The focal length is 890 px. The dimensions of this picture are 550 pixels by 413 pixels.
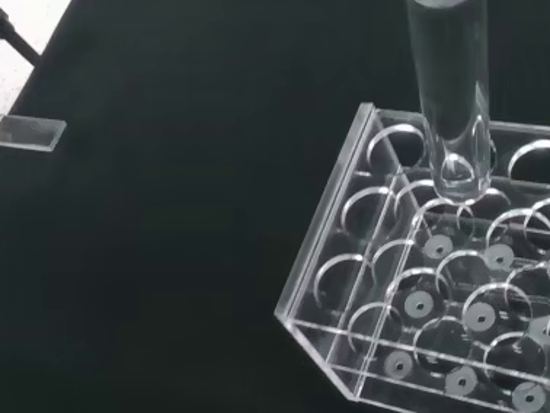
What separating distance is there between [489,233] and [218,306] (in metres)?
0.115

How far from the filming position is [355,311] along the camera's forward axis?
12.01 inches

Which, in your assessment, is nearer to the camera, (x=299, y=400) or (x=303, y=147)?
(x=299, y=400)

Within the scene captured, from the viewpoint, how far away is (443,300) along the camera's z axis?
325mm

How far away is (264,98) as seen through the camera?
42.1cm

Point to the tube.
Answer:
[448, 74]

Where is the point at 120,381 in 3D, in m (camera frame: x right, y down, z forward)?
(-0.063, 0.071, 0.367)

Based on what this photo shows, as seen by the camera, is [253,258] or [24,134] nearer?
[253,258]

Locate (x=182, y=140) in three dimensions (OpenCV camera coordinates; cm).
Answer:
(-4.4, -3.2, 42.6)

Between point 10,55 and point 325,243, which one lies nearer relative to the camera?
point 325,243

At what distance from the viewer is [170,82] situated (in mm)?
450

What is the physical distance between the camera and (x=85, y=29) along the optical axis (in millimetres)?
499

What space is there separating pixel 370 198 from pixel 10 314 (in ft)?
0.631

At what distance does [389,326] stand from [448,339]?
2.4 cm

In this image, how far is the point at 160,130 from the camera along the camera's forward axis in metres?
0.435

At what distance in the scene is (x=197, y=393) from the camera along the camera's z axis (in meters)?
0.350

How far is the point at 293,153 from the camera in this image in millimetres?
397

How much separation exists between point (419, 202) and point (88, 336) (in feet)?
0.504
